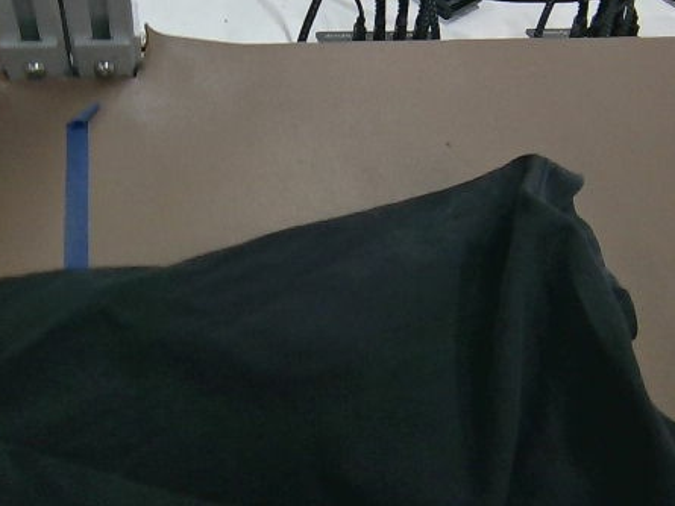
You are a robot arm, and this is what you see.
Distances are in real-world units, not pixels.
Distance (the spot at pixel (x=451, y=65), the spot at pixel (x=170, y=484)): 27.4 cm
the spot at pixel (x=316, y=103) distance to camera: 36.6 cm
the spot at pixel (x=170, y=484) distance from viewpoint: 24.3 cm
the spot at pixel (x=131, y=262) camera range: 29.6 cm
measured distance the spot at pixel (x=131, y=262) to the spot at pixel (x=316, y=103): 13.3 cm
dist the spot at pixel (x=75, y=68) to the spot at pixel (x=123, y=137): 4.5 cm
camera range to the spot at pixel (x=451, y=65): 40.1 cm
